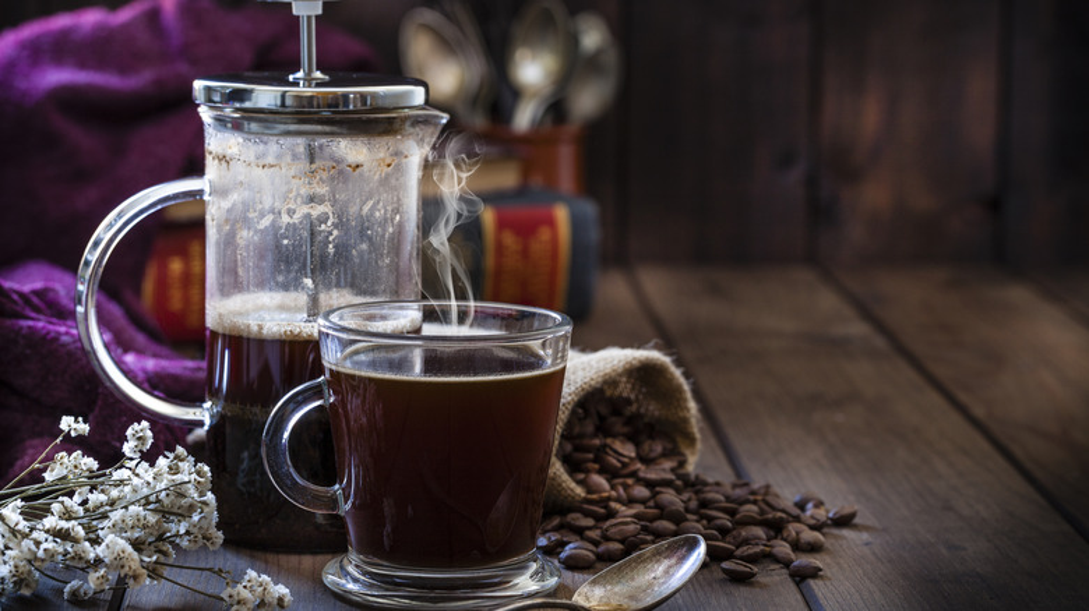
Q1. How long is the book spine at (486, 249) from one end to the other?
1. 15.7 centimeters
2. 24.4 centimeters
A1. 2.

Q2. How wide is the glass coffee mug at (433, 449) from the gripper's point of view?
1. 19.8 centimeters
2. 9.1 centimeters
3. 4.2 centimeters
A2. 2.

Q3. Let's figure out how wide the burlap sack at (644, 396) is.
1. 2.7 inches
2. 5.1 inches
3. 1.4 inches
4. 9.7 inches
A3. 1.

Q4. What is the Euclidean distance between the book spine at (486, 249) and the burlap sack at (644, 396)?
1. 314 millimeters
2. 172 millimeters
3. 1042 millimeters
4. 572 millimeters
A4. 1.

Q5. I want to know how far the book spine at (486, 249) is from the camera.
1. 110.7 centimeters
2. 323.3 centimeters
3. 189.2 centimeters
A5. 1.

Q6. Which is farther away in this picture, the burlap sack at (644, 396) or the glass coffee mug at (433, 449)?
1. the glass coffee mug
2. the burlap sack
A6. 2.

